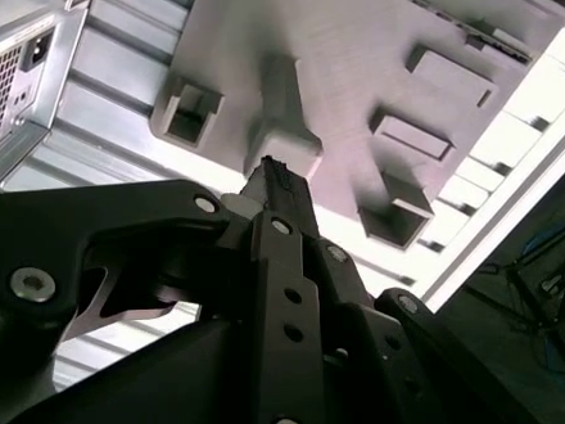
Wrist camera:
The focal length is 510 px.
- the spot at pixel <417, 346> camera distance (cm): 11.1
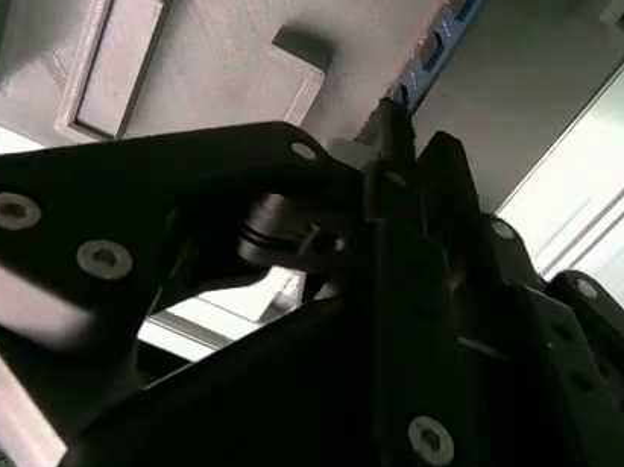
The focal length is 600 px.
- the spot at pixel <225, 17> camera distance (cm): 17.1
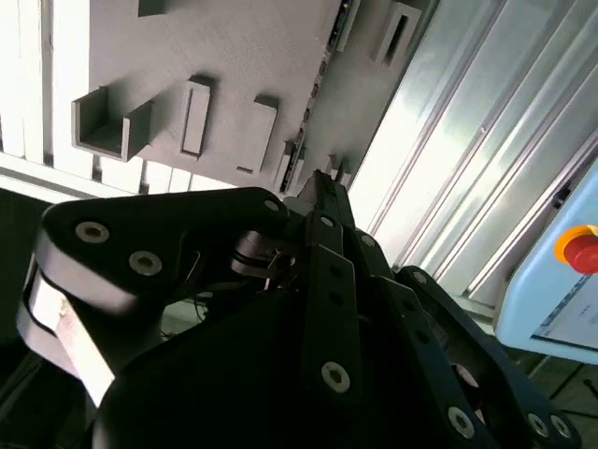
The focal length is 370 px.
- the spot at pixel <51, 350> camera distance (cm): 8.2
